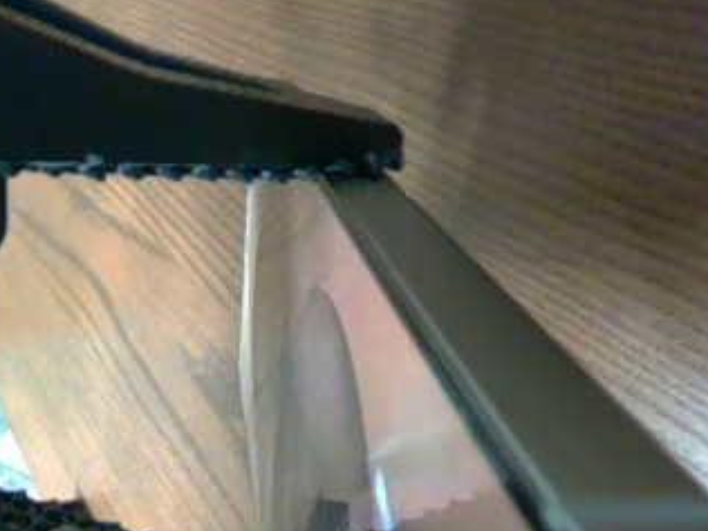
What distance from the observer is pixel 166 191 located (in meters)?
0.343

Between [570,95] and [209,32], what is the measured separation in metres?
0.180

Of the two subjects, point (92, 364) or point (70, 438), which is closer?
point (92, 364)

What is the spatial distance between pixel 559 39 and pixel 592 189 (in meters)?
0.037

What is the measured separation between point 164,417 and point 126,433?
0.054 meters

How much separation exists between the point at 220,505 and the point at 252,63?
0.185m

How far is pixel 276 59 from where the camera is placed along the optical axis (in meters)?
0.269

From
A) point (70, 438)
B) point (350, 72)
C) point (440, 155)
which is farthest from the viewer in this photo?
point (70, 438)

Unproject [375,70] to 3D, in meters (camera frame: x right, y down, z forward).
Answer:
(0.006, -0.059, 0.229)

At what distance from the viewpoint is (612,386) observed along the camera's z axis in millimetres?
170

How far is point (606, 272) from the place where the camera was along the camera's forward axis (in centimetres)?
17.1

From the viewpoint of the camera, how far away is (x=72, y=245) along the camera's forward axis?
45.0 centimetres

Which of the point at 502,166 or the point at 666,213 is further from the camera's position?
the point at 502,166

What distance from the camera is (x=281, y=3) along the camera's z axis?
26.8cm

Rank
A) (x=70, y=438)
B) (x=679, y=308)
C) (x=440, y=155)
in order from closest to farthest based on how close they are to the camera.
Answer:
(x=679, y=308), (x=440, y=155), (x=70, y=438)

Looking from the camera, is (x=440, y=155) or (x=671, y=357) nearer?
(x=671, y=357)

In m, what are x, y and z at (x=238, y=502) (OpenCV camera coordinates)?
(-0.048, 0.100, 0.296)

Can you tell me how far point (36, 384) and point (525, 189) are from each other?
45.3 cm

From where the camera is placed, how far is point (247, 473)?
0.291 meters

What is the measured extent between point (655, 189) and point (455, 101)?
0.202 feet

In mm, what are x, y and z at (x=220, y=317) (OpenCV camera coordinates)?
(-57, 22, 305)

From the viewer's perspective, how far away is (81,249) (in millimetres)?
435

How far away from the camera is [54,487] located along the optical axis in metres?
0.497
